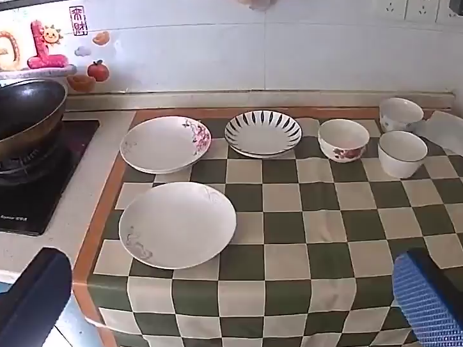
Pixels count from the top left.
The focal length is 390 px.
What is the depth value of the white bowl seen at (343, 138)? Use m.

0.857 metres, roughly.

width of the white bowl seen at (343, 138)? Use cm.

About 11.1 centimetres.

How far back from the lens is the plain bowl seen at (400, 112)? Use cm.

Its depth is about 89.9 centimetres.

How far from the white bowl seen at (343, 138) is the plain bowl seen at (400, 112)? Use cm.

Estimated: 17.8 centimetres.

